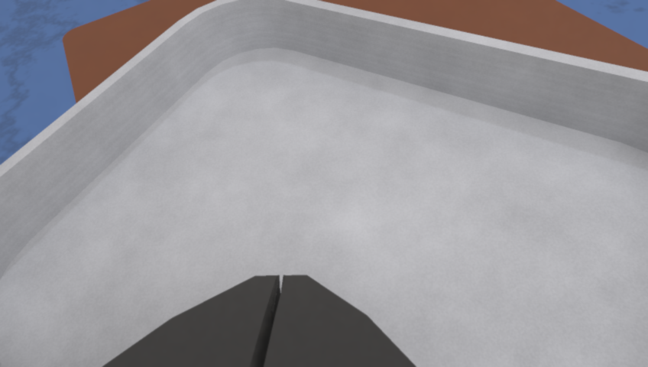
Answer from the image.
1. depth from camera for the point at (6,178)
Approximately 6.0 in
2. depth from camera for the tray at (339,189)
Approximately 6.5 in
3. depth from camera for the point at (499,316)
Approximately 5.1 in
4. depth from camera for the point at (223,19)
Approximately 8.3 in
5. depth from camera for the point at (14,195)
Approximately 6.1 in
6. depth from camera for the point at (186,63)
Approximately 8.2 in
